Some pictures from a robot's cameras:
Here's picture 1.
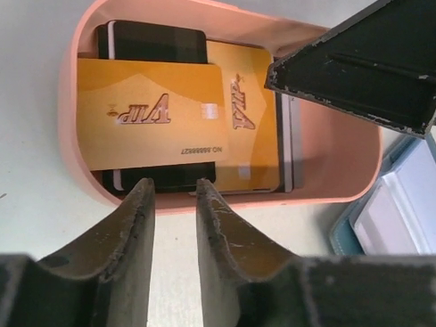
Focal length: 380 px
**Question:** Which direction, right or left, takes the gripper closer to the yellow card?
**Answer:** left

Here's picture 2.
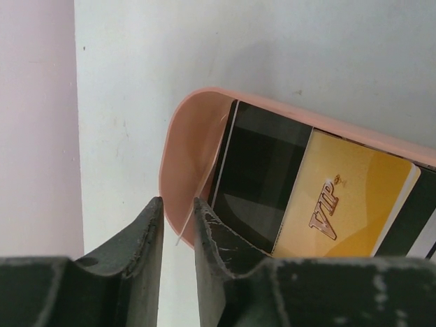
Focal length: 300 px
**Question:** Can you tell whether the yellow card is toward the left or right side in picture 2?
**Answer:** right

